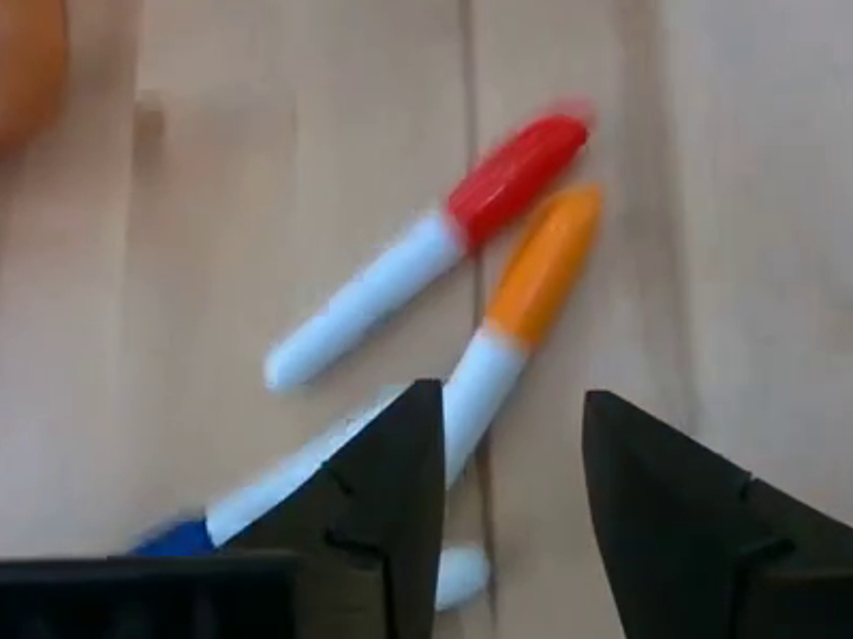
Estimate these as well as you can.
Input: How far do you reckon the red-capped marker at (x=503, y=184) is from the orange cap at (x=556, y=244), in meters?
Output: 0.017 meters
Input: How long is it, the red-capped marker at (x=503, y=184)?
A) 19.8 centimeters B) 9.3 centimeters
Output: B) 9.3 centimeters
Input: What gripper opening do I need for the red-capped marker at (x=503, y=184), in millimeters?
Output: 12 millimeters
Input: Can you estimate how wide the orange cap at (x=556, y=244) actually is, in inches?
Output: 0.5 inches
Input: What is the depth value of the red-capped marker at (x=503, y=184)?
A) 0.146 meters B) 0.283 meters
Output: A) 0.146 meters
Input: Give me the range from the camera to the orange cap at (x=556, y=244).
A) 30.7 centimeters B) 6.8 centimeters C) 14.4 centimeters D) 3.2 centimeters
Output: C) 14.4 centimeters
